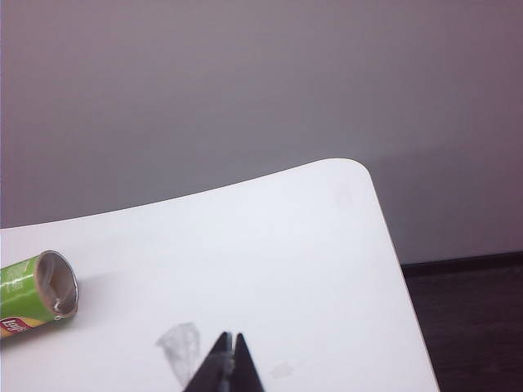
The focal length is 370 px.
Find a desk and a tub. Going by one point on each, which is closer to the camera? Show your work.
Desk: at (286, 246), depth ≈ 39.2 cm
Tub: at (29, 301), depth ≈ 34.5 cm
Comparison: 34.5 < 39.2
Closer to the camera: tub
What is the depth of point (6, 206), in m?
0.96
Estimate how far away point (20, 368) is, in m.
0.35
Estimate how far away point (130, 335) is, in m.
0.35
